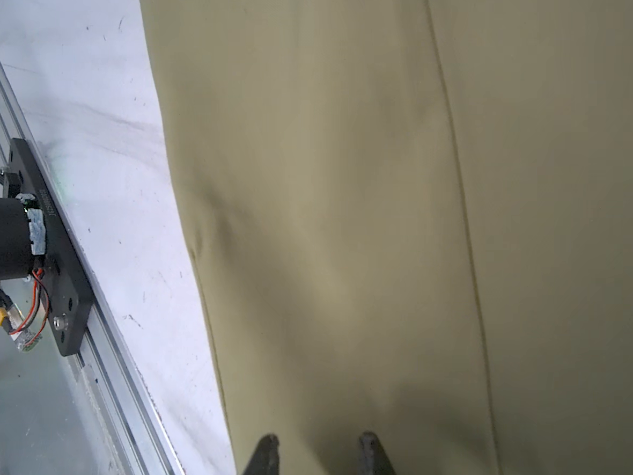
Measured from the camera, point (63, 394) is thirty-one centimetres away.
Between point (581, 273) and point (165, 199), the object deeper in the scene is point (165, 199).
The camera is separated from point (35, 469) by thirty-eight centimetres.
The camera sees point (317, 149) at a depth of eleven centimetres.
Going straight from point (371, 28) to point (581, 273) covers seven centimetres.
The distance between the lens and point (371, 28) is ten centimetres.
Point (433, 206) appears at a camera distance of nine centimetres.
